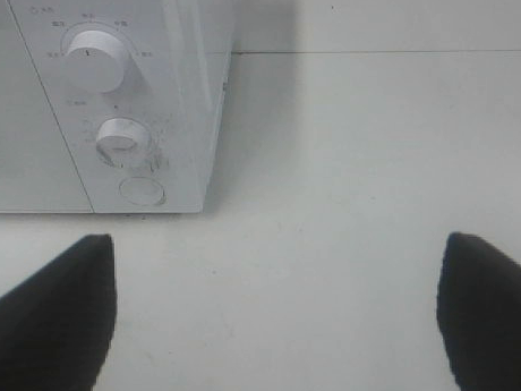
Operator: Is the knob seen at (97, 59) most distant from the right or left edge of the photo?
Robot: right
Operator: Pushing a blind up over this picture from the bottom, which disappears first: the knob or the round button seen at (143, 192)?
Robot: the round button
